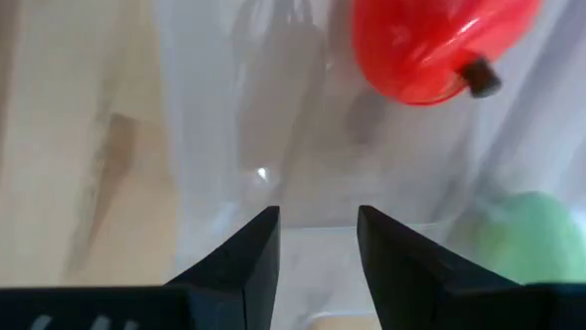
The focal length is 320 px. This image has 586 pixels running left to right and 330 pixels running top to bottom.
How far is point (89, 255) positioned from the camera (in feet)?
0.540

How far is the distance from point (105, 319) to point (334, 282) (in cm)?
15.4

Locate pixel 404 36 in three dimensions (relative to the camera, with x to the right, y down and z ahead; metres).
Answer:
(0.036, -0.042, 0.105)

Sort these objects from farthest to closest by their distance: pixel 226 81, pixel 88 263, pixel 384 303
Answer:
1. pixel 88 263
2. pixel 226 81
3. pixel 384 303

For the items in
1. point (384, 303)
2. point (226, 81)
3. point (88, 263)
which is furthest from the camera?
point (88, 263)

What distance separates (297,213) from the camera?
0.163 meters

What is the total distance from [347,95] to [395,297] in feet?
0.314

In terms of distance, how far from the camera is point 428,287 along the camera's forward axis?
6.1cm

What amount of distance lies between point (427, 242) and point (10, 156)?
0.592 ft

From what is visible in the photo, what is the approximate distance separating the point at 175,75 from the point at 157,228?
0.249ft

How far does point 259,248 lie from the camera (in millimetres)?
73

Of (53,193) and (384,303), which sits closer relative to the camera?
(384,303)

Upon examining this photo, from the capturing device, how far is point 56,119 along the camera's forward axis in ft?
0.476

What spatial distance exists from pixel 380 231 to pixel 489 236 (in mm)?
120

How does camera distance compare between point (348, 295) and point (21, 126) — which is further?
point (348, 295)

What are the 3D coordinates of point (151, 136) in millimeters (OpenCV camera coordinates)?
(-66, -13, 149)

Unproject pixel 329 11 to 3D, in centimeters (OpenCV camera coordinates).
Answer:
(1.6, -6.6, 13.8)

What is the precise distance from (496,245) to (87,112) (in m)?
0.211

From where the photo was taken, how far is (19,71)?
13.9 centimetres

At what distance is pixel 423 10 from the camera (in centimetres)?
10.3

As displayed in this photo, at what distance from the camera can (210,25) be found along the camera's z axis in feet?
0.452

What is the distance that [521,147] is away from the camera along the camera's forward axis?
159 mm

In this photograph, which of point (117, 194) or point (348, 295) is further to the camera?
point (348, 295)
